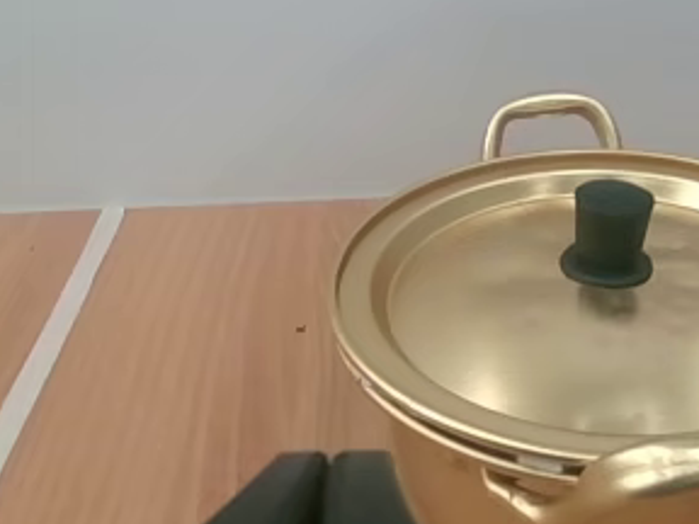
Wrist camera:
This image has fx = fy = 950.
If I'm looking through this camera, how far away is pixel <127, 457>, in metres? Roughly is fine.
0.34
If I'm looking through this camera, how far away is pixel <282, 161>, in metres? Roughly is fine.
0.49
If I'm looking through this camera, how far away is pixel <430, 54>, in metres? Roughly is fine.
0.45
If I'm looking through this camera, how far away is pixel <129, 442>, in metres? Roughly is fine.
0.35
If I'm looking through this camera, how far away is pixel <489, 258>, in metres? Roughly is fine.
0.29
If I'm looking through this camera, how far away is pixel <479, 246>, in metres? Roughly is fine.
0.30
